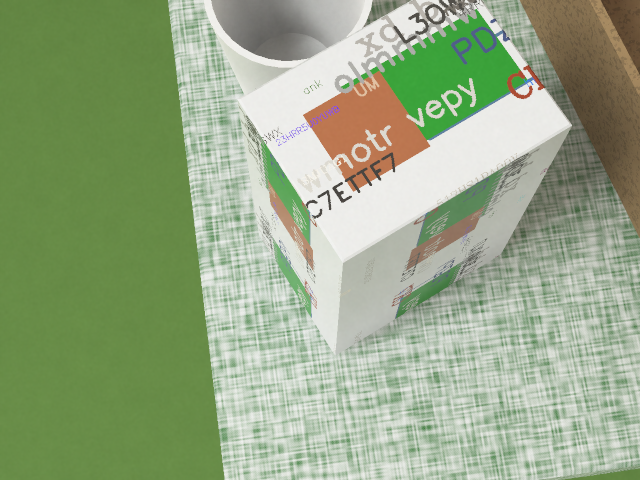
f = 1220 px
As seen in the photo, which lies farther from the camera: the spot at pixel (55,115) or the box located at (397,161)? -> spot at pixel (55,115)
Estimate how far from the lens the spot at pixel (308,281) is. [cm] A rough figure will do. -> 49
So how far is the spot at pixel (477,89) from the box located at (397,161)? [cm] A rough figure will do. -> 4
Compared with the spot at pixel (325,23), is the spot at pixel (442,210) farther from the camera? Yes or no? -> no
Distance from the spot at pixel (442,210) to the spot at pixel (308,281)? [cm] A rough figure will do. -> 10
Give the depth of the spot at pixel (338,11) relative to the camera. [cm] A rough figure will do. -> 55
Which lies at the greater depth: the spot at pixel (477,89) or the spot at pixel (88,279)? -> spot at pixel (88,279)
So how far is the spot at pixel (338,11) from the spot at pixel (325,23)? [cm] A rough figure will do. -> 2
